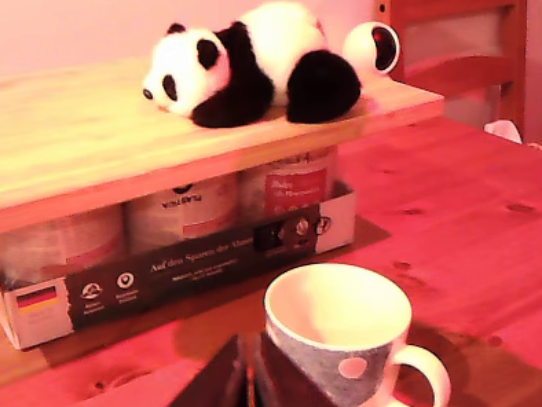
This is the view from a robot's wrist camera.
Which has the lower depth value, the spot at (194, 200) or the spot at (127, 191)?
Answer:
The nearer to the camera, of the spot at (194, 200) and the spot at (127, 191), is the spot at (127, 191).
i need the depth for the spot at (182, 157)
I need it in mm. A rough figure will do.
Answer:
From the lens, the spot at (182, 157) is about 422 millimeters away.
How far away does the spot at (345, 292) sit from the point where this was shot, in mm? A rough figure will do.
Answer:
From where the picture was taken, the spot at (345, 292) is about 404 millimeters away.
